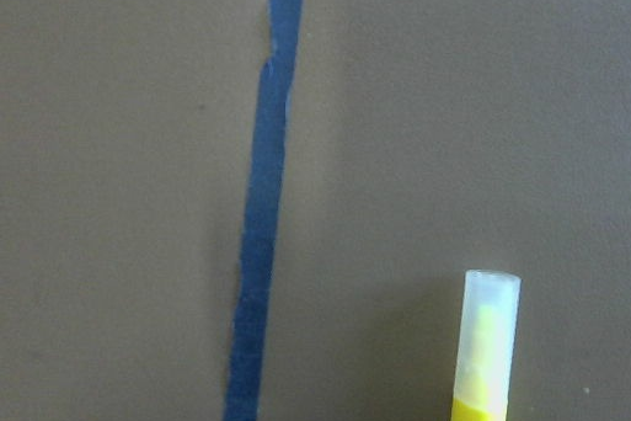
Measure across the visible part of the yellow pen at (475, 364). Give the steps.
True span ≈ 1.5 cm
Opposite edges: (456, 362), (510, 368)
Span in the image = √((510 - 456)² + (368 - 362)²) = 54 px
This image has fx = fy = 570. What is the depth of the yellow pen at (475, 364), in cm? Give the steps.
Depth = focal length · true span / span in the image = 570 · 1.5 / 54 = 15.8 cm
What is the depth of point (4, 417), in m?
0.168
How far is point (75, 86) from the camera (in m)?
0.168
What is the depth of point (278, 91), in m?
0.169
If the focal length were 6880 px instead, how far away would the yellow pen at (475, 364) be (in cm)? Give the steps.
Depth = focal length · true span / span in the image = 6880 · 1.5 / 54 = 191.1 cm
